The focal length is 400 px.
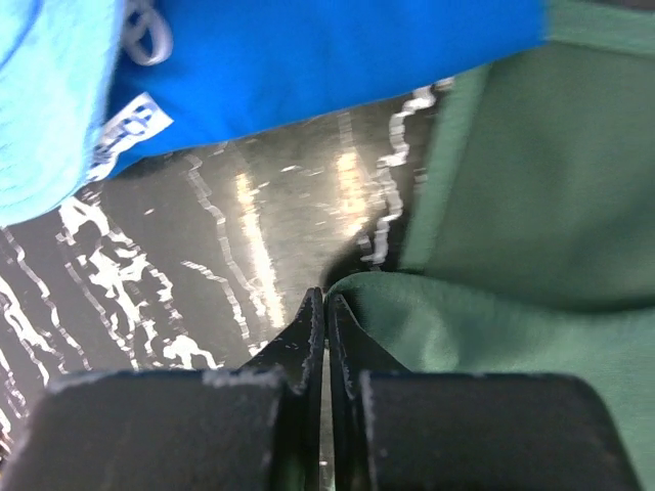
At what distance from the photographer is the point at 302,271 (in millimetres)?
154

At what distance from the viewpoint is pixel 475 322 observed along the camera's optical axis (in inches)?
5.21

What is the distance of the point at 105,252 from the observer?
0.190 metres

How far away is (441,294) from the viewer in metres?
0.133

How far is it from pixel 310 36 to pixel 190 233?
9.9 cm

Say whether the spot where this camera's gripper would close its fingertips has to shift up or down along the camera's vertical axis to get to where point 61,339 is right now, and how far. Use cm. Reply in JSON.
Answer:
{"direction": "down", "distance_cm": 3.5}

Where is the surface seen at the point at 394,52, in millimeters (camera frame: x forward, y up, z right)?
(93, 46, 15)

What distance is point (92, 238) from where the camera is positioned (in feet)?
0.622

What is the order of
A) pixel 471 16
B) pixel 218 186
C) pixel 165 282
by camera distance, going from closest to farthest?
pixel 471 16, pixel 218 186, pixel 165 282

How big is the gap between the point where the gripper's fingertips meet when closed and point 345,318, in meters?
0.036

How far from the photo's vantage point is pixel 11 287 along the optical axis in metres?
0.235

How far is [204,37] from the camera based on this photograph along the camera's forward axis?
4.05 inches

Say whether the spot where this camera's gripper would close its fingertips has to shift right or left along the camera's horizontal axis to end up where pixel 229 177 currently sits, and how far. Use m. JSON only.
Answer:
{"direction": "left", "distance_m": 0.036}

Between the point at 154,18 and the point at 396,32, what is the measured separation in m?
0.064

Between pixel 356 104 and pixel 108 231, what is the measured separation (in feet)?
0.447

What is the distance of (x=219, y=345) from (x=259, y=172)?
0.091 metres

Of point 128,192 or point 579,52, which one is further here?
point 128,192

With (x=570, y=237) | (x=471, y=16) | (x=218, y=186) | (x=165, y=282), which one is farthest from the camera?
(x=165, y=282)

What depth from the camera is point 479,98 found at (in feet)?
0.347

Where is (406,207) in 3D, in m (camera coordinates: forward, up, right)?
(0.128, 0.014, 0.024)

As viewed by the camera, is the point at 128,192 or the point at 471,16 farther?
the point at 128,192

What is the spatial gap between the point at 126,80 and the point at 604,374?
170 mm

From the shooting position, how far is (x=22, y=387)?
11.38 inches

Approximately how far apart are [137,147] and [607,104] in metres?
0.142

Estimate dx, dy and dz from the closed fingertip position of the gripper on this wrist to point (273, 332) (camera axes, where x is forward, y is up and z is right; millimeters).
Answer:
(24, -17, -23)

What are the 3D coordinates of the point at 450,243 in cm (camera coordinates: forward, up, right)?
(12.5, 0.2, 3.7)
